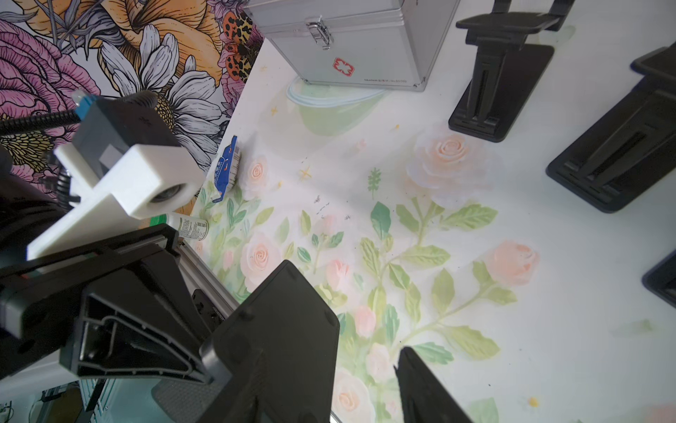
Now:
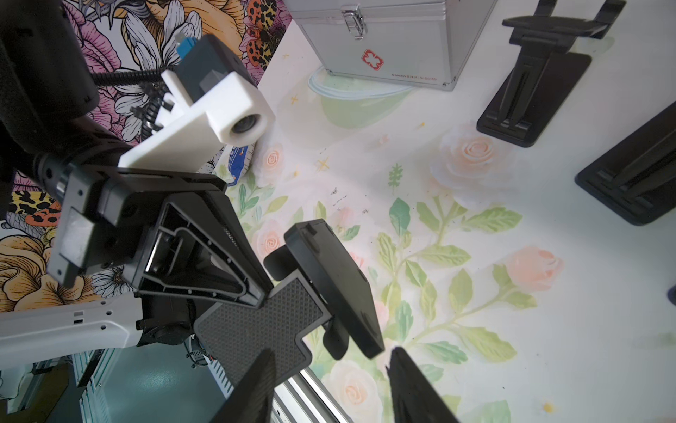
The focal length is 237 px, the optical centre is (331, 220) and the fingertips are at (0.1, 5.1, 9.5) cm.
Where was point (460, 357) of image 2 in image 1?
[446, 357]
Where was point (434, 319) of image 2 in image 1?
[419, 321]
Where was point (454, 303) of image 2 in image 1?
[437, 303]
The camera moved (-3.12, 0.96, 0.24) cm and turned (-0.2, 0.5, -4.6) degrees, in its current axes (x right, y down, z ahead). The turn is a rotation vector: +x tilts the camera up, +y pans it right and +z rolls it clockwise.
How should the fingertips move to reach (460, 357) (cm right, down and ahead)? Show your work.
In image 1: (446, 357)
Lens distortion: small
Without the rotation = (446, 357) rotated by (0.2, -0.5, 4.6) degrees = (432, 364)
Disparity in x = 432 - 460 = -28 px
Pixels from centre = 432 - 331 = 101 px
Depth = (focal length * move right - pixels from centre * move ahead) / disparity = (237 * (-3.12) - 101 * 0.24) / (-28) = (-739.44 - 24.24) / (-28) = -763.68 / (-28) = 27.3 cm
Right of the camera ~ 14.9 cm
Down from the camera ~ 14.7 cm
Offset = (right, down, depth) - fingertips = (14.9, 14.7, 27.3) - (0.1, 5.1, 9.5) = (14.8, 9.6, 17.8) cm
If I closed now, would that point be between the fingertips? no
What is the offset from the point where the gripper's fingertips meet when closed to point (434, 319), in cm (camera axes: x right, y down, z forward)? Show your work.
In image 1: (419, 321)
Lens distortion: small
Without the rotation = (419, 321) rotated by (0.2, -0.5, 4.6) degrees = (408, 326)
Disparity in x = 408 - 434 = -26 px
Pixels from centre = 408 - 331 = 77 px
Depth = (focal length * move right - pixels from centre * move ahead) / disparity = (237 * (-3.12) - 77 * 0.24) / (-26) = (-739.44 - 18.48) / (-26) = -757.92 / (-26) = 29.2 cm
Right of the camera ~ 12.7 cm
Down from the camera ~ 11.4 cm
Offset = (right, down, depth) - fingertips = (12.7, 11.4, 29.2) - (0.1, 5.1, 9.5) = (12.6, 6.3, 19.7) cm
If I closed now, would that point be between the fingertips? no
